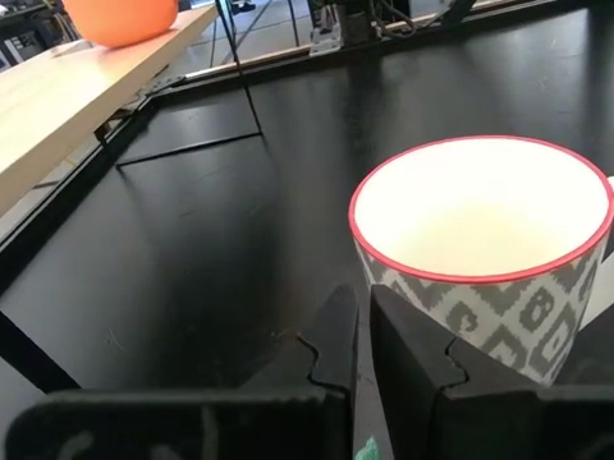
From where this photo was taken, how far away is pixel column 445, row 74?
[A] 1094 millimeters [B] 505 millimeters
Answer:
B
How much extra distance from the camera does pixel column 47, row 253 have compared with pixel column 140, row 23?
[A] 75 millimeters [B] 35 millimeters
Answer:
A
From where the camera is, is pixel column 372, row 120 the more distant one compared to pixel column 406, row 314?
[A] Yes [B] No
Answer:
A
When you look at this picture and think about how far things are from the camera, which would you say is nearer, pixel column 243, row 105 or pixel column 395, row 385?
[A] pixel column 395, row 385 [B] pixel column 243, row 105
Answer:
A
How far apart, point to point, are pixel column 395, row 385 and pixel column 372, row 120?
[A] 794 millimeters [B] 407 millimeters
Answer:
B
Calculate the distance from pixel column 47, row 253 to pixel column 406, row 314.
[A] 424 millimeters [B] 1655 millimeters [C] 838 millimeters [D] 3269 millimeters
Answer:
A
how far away is pixel column 243, row 105 from pixel column 445, row 74
[A] 176 millimeters [B] 284 millimeters
Answer:
B
